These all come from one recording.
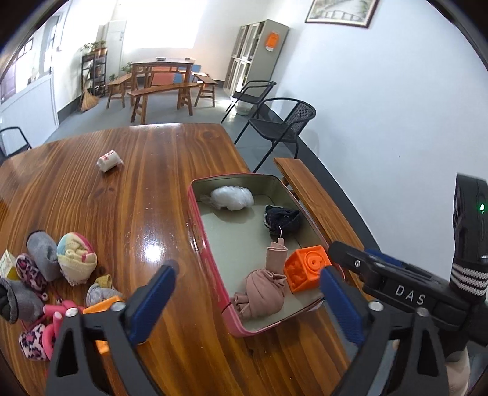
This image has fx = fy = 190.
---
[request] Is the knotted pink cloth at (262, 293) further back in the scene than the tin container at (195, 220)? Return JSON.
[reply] {"value": false}
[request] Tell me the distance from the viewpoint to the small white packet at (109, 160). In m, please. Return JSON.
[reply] {"value_m": 0.315}
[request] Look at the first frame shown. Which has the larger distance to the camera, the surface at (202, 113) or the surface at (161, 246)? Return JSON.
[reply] {"value": "surface at (202, 113)"}
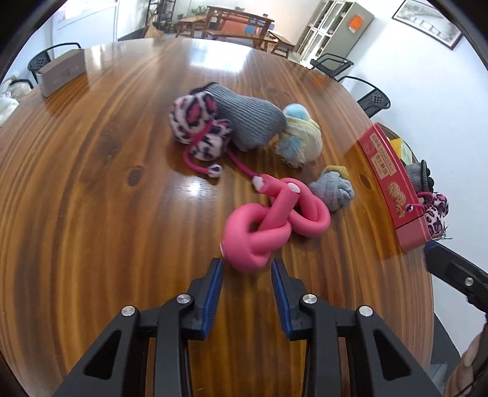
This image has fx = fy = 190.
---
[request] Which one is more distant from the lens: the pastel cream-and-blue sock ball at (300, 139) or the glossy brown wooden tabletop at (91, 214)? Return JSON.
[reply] {"value": "pastel cream-and-blue sock ball"}
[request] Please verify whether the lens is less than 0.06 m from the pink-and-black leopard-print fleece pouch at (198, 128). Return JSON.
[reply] {"value": false}
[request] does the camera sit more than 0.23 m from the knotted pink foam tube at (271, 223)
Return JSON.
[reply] {"value": false}
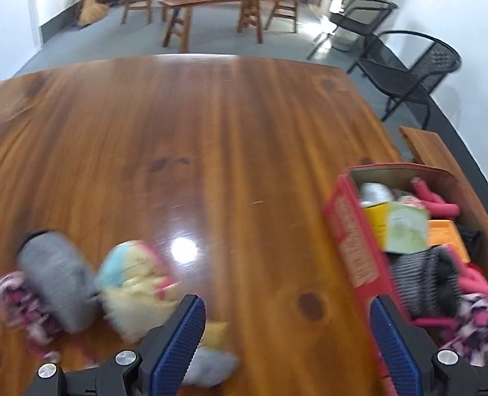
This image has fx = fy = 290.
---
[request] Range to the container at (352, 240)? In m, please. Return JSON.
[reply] {"value_m": 0.259}
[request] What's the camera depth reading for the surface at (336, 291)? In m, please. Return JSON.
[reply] {"value_m": 0.255}
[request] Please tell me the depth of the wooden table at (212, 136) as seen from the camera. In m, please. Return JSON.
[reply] {"value_m": 0.373}
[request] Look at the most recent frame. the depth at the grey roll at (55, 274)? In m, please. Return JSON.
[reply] {"value_m": 0.181}
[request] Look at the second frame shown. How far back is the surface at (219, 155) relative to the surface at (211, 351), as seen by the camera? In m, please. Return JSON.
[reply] {"value_m": 0.055}
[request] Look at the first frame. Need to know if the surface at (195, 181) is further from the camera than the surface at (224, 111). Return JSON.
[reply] {"value": false}
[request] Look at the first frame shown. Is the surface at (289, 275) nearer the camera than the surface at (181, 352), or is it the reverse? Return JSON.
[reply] {"value": "surface at (181, 352)"}
